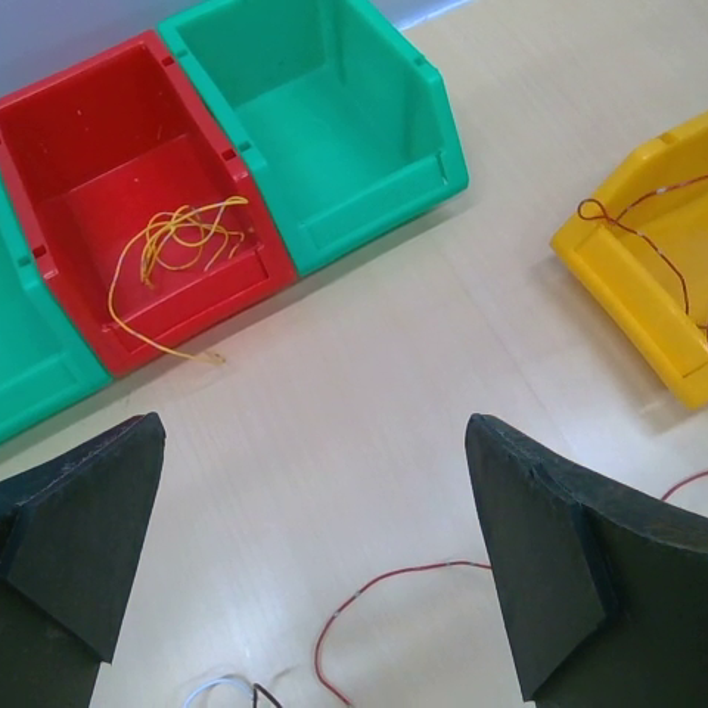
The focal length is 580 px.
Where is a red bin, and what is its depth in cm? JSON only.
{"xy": [111, 143], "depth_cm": 39.6}
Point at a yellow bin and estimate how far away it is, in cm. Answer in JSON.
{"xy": [704, 224], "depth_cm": 35.1}
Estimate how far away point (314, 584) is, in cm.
29.6
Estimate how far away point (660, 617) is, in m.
0.063
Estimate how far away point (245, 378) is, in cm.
34.5
